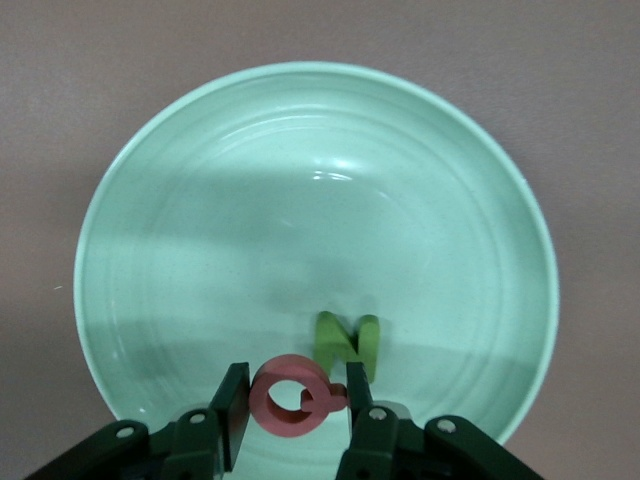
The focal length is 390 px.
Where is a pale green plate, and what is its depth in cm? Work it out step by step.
Pixel: (299, 179)
Edge pixels: (79, 240), (554, 258)
Size in the image = sqrt((554 - 79)^2 + (258 - 240)^2) = 475 px
Physical size: about 18.7 cm
Distance from the camera = focal length * physical size / size in the image = 390 * 18.7 / 475 = 15.4 cm
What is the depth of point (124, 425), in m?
0.108
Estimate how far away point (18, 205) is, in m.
0.183
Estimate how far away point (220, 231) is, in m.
0.175
